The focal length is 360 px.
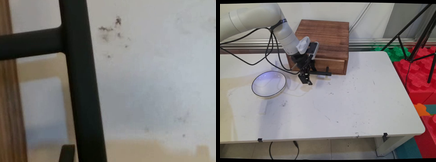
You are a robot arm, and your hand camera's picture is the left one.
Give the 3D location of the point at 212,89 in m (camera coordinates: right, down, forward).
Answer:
(0.071, 0.006, 0.249)

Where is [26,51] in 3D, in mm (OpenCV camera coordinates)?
(-43, -16, 190)

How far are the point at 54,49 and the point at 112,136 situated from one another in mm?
87

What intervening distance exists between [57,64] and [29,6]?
0.156ft

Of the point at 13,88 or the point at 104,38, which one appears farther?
the point at 104,38

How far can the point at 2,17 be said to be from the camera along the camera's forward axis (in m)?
0.230

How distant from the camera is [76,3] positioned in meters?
0.188

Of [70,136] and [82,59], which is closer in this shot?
[82,59]

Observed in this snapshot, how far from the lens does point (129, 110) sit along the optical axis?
25.1cm

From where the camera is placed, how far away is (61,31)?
190mm

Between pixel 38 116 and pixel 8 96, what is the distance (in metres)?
0.041

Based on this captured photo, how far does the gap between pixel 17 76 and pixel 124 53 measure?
7.7 centimetres

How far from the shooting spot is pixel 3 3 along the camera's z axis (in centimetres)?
23.8

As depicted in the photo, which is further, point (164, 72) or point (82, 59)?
point (164, 72)

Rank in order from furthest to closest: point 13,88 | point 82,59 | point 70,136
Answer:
point 70,136 > point 13,88 > point 82,59

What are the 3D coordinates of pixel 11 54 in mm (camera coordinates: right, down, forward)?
(-51, -14, 189)

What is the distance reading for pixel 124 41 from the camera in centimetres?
25.5

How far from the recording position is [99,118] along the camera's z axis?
0.183 m

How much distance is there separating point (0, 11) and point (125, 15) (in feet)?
0.282

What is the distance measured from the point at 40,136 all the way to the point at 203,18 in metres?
0.141

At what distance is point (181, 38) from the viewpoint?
0.830ft

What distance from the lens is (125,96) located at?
252mm

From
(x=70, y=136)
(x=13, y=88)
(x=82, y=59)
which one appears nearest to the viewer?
(x=82, y=59)
